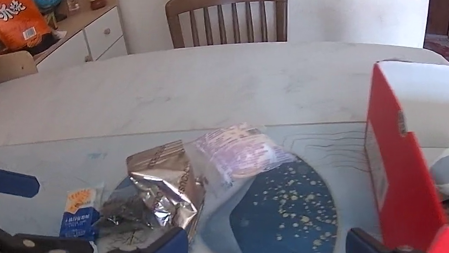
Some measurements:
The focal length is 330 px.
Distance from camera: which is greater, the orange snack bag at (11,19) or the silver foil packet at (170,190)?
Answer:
the orange snack bag
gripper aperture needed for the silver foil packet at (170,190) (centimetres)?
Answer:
5.5 centimetres
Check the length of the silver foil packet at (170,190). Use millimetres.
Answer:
88 millimetres
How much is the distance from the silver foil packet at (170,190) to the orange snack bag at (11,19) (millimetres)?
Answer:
795 millimetres
